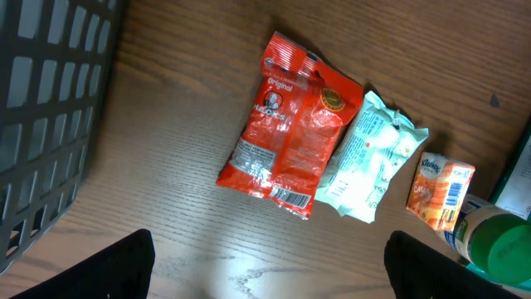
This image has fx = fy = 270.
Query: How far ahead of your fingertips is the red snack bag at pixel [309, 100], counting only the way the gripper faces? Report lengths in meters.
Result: 0.184 meters.
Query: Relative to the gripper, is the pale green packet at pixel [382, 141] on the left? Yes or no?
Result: No.
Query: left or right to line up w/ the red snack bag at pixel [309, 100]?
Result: Right.
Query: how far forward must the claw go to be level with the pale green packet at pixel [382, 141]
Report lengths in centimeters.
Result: 18.8 centimeters.
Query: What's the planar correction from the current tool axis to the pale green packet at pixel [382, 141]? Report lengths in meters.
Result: 0.122 meters right, then 0.045 meters down.
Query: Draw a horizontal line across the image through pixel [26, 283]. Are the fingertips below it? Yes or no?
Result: No.
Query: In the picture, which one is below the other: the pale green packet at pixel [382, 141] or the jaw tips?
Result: The jaw tips.
